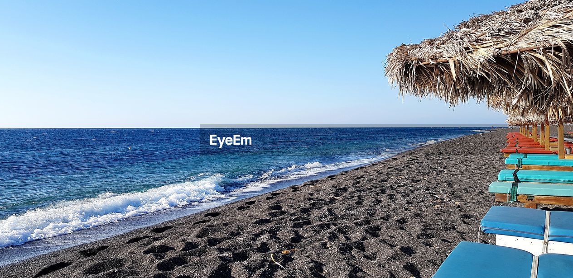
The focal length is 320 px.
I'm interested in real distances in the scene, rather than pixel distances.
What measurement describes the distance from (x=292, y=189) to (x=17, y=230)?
570cm

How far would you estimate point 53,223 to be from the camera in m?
6.25

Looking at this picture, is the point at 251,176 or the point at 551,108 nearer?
the point at 551,108

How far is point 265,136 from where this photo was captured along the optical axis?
61474 mm

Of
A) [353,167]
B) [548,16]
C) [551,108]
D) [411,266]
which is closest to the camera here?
[548,16]

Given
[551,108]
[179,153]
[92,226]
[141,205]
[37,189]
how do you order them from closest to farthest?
[551,108] < [92,226] < [141,205] < [37,189] < [179,153]

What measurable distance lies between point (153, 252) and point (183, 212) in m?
3.33

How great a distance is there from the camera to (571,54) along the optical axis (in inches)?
99.6

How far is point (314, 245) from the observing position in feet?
12.4

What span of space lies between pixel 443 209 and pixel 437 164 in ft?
21.3

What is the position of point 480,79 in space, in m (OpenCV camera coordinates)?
(2.10, -0.65, 3.41)

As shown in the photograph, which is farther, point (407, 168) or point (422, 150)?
point (422, 150)

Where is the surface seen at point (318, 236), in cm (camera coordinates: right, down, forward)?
(42, 127, 412)

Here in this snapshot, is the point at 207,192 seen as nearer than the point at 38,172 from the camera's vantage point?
Yes

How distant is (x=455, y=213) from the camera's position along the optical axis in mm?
4894

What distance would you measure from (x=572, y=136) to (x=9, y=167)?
37902 millimetres

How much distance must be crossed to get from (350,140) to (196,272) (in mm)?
41183

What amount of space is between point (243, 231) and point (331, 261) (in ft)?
5.18

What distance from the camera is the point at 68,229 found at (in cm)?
602

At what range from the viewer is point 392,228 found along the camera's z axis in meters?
4.36

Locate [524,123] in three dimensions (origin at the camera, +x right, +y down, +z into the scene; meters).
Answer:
(12.89, -0.86, 17.04)

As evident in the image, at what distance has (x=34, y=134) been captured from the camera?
76.9m

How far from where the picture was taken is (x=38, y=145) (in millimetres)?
37367
